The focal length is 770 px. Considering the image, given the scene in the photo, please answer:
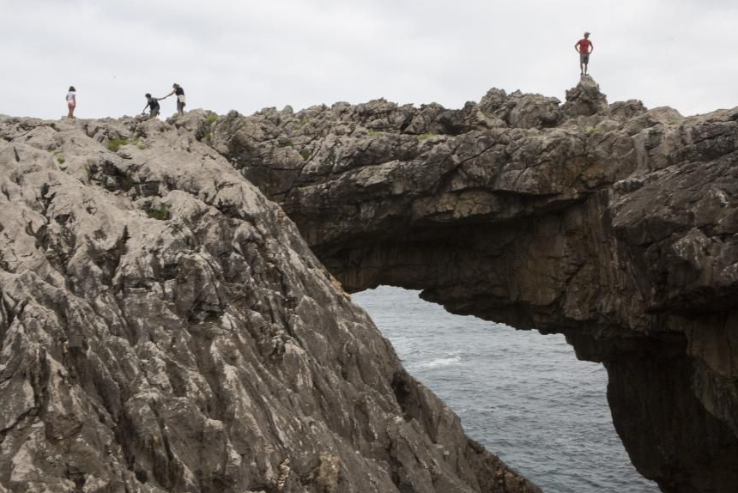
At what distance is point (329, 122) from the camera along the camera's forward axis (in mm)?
45900

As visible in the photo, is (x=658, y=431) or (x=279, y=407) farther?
(x=658, y=431)

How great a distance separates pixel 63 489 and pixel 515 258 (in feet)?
97.6

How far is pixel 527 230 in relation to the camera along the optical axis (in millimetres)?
43417

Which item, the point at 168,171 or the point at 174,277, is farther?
the point at 168,171

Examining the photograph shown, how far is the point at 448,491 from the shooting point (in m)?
28.8

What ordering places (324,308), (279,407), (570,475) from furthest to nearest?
(570,475)
(324,308)
(279,407)

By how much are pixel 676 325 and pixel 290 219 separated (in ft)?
64.3

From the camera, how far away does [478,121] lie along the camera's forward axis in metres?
45.0

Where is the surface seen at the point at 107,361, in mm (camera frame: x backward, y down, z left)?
(-24589, 3649, 8324)

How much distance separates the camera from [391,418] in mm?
29983

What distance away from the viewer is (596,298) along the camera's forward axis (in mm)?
40972

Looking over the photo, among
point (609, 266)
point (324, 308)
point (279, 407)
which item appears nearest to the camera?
point (279, 407)

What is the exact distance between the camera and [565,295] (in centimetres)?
4242

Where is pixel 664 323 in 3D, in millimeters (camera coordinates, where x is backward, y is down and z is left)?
(-37119, 3708, -14278)

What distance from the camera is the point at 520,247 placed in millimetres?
43984

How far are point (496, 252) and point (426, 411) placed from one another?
14.6 metres

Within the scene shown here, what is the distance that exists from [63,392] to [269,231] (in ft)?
43.6

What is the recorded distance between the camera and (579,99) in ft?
150

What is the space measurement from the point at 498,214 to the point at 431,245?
605cm

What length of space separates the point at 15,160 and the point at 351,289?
21.5 metres

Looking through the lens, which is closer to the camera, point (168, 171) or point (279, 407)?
point (279, 407)

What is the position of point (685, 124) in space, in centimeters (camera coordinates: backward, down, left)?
(-3830, -610, -1577)
